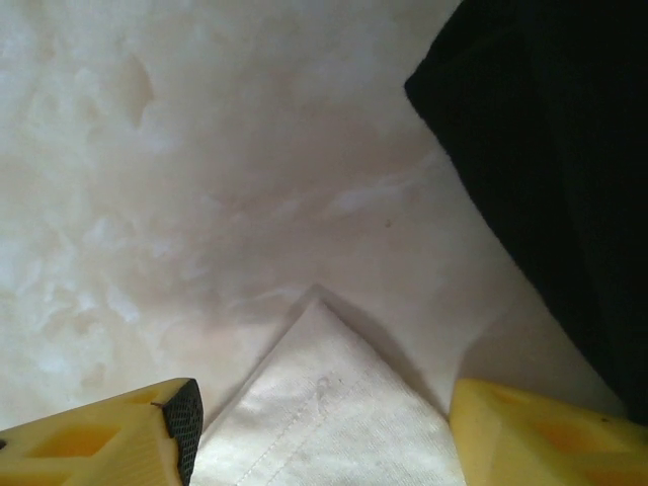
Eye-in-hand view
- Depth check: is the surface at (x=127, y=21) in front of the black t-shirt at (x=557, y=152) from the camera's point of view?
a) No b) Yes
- a)
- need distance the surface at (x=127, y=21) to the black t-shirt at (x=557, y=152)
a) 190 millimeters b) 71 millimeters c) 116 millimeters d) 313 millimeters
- c)
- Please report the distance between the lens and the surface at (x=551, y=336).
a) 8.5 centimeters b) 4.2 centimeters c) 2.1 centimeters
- a)
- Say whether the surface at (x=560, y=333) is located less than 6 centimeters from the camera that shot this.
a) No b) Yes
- a)
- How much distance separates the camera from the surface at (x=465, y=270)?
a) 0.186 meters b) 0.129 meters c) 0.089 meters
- c)
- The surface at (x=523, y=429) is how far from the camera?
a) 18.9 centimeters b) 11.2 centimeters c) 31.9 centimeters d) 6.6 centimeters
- d)
